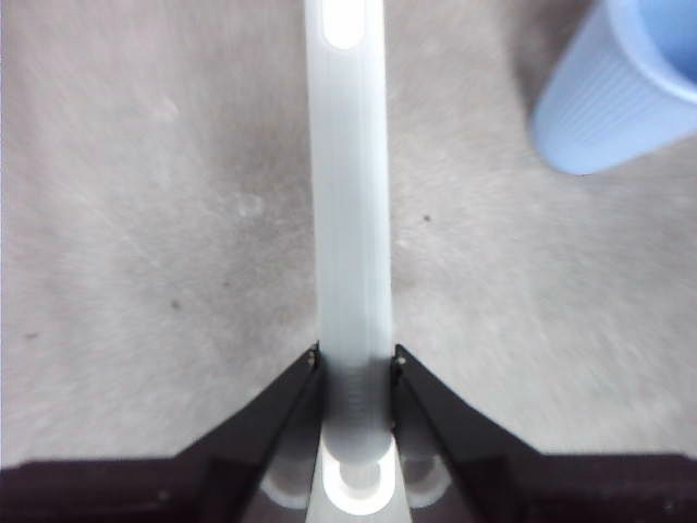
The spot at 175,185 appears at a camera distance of 0.276 meters.
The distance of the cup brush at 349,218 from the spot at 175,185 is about 0.191 meters.
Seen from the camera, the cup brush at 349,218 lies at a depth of 0.116 meters.
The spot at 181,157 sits 0.280 meters from the camera.
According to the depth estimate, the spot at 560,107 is 0.252 meters from the camera.
